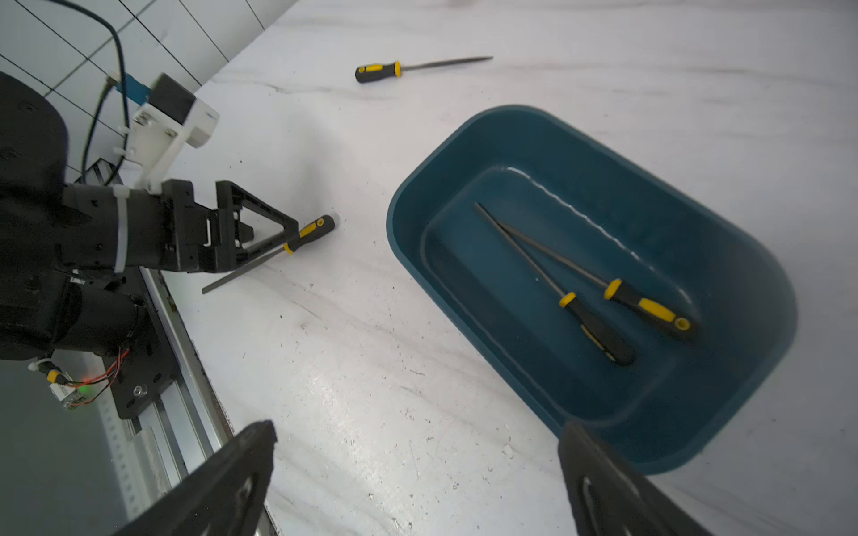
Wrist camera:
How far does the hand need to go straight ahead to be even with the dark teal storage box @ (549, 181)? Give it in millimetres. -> 226 mm
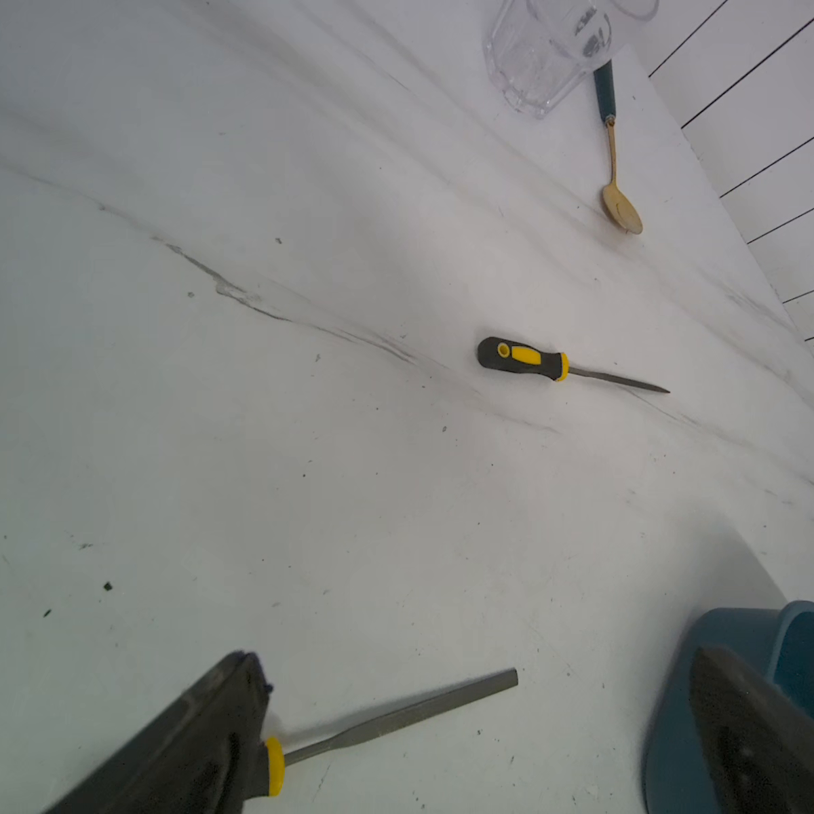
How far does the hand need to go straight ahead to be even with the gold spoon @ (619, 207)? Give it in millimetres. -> 316 mm
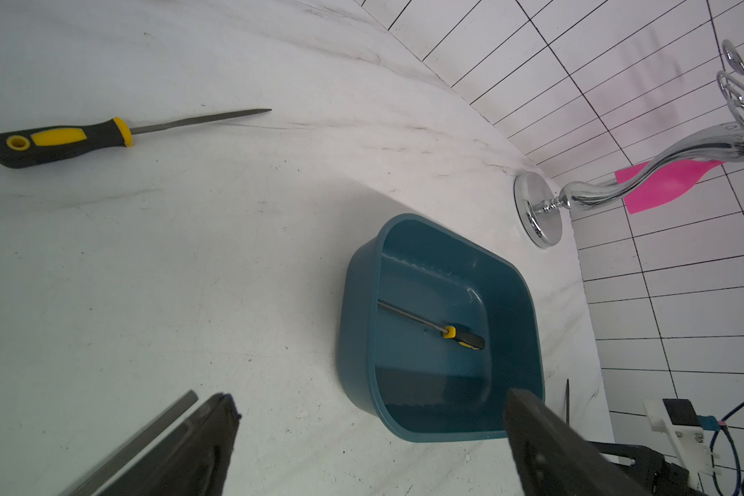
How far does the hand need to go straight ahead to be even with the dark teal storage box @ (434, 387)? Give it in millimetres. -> 145 mm
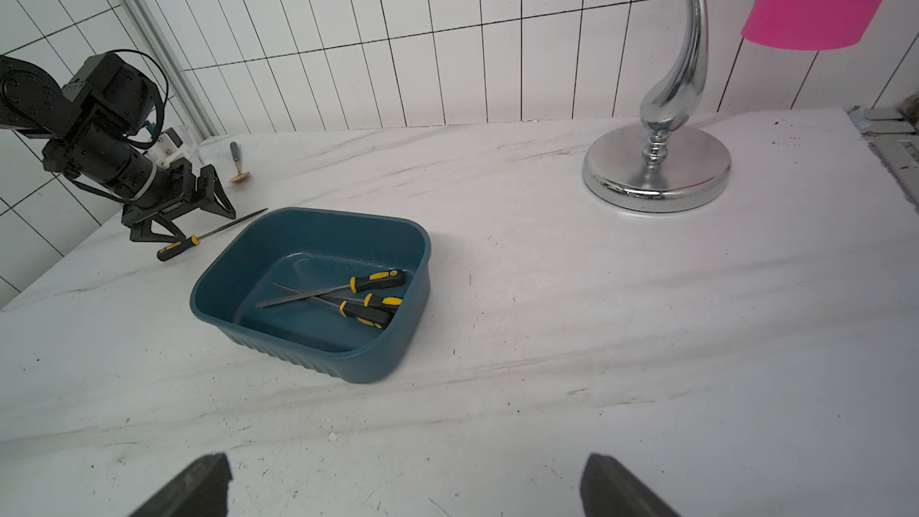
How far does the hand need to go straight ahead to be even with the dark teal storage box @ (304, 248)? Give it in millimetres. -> 375 mm
